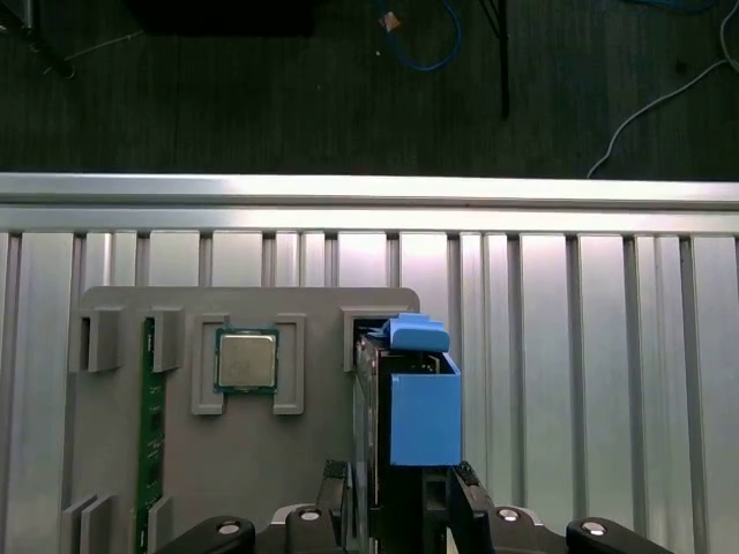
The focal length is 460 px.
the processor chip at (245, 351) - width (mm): 35
